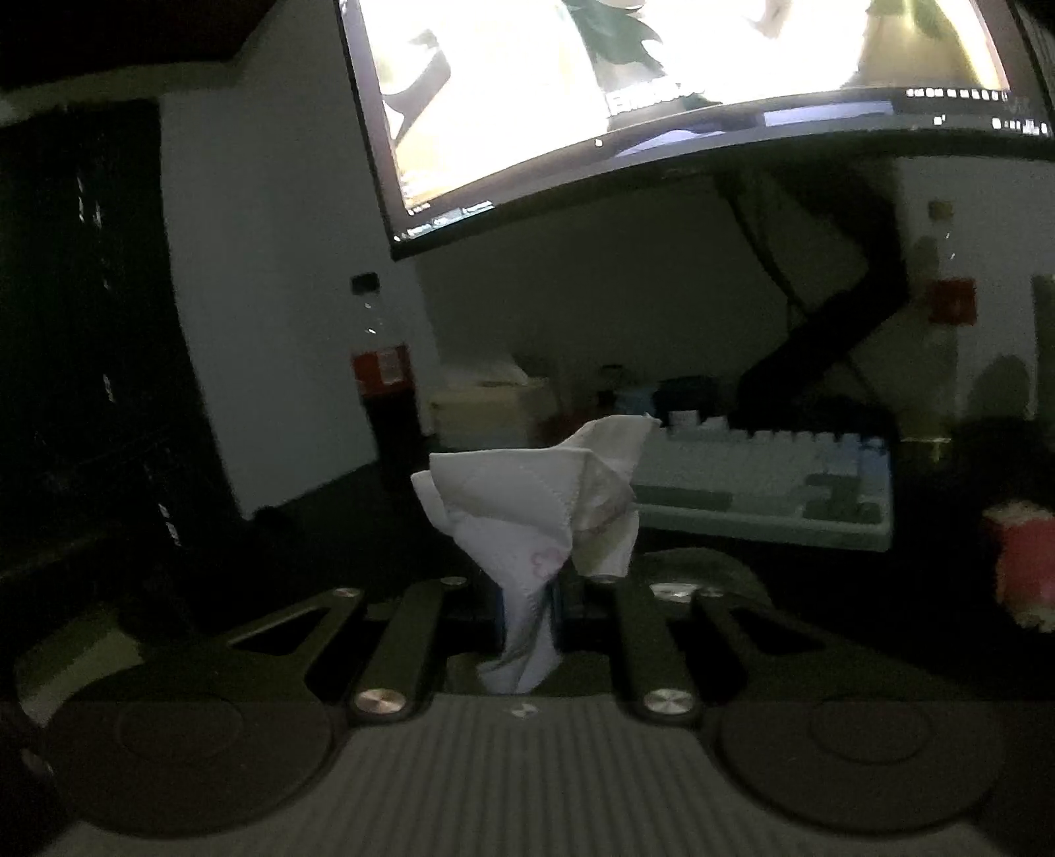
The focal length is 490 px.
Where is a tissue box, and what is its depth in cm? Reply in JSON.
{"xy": [496, 414], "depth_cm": 58.6}
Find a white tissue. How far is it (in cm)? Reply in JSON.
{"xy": [518, 510], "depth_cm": 10.9}
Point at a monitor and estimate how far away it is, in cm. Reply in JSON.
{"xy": [496, 111], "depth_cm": 34.5}
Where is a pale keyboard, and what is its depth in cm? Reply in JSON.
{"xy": [712, 480], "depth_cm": 35.6}
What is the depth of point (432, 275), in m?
0.786
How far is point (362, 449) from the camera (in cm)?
108.8
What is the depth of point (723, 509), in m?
0.322
